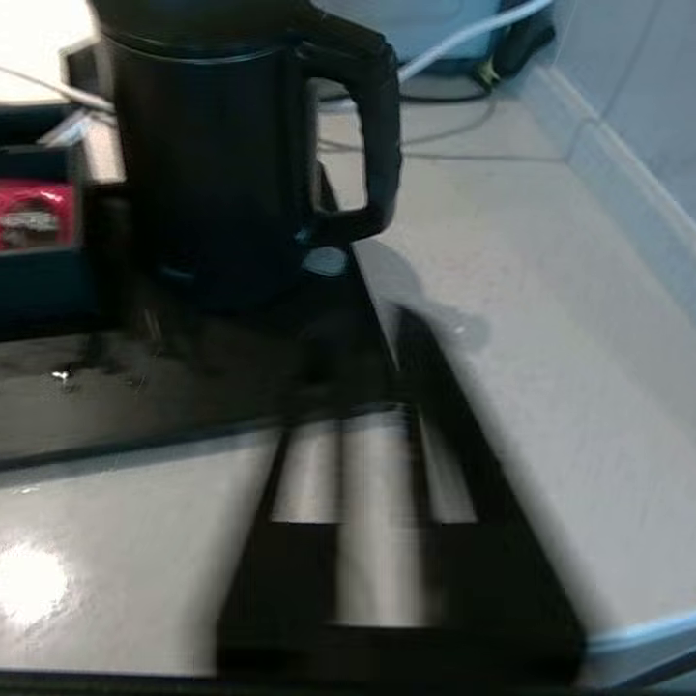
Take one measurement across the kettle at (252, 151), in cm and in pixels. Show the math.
Real span ~ 16.0 cm
Edge pixels: (124, 157), (399, 146)
Span in pixels = sqrt((399 - 124)**2 + (157 - 146)**2) = 275 px
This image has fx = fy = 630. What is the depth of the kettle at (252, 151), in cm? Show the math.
Depth = focal length * real span / span in pixels = 630 * 16.0 / 275 = 36.7 cm
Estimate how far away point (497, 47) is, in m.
0.637
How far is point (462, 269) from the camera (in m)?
0.486
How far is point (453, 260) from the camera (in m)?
0.492
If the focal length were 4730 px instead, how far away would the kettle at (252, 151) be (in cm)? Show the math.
Depth = focal length * real span / span in pixels = 4730 * 16.0 / 275 = 275.2 cm
